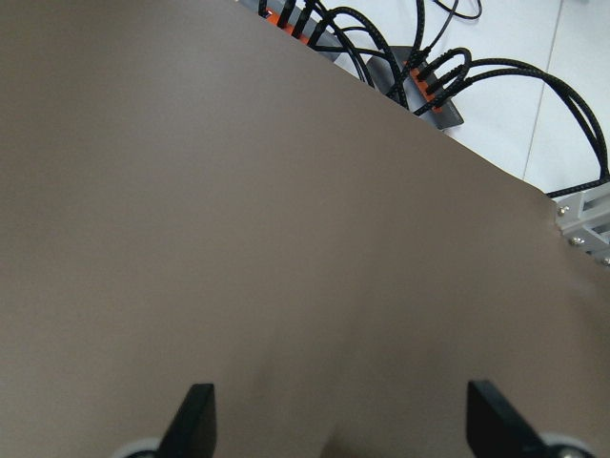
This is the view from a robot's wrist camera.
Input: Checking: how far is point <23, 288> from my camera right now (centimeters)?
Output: 21.0 cm
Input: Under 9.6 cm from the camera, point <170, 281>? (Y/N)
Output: N
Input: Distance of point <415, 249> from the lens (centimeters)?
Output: 29.8 cm
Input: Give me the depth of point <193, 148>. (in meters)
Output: 0.265 m
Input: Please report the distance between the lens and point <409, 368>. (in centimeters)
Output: 26.6 cm
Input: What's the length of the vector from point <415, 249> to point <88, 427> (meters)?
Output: 0.212 m
